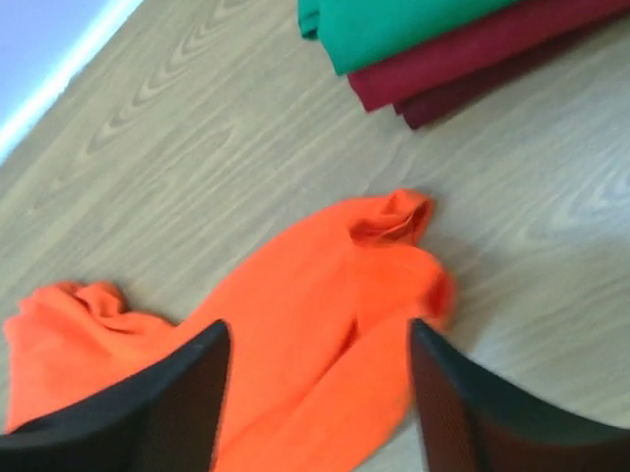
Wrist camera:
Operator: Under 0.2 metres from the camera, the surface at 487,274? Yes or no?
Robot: no
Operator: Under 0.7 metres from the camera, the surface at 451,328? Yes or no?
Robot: yes
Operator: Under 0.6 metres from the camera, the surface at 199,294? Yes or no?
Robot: yes
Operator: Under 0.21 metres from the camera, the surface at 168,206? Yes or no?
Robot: no
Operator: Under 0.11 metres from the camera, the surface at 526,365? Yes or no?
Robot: no
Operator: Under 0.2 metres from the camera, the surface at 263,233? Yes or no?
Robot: no
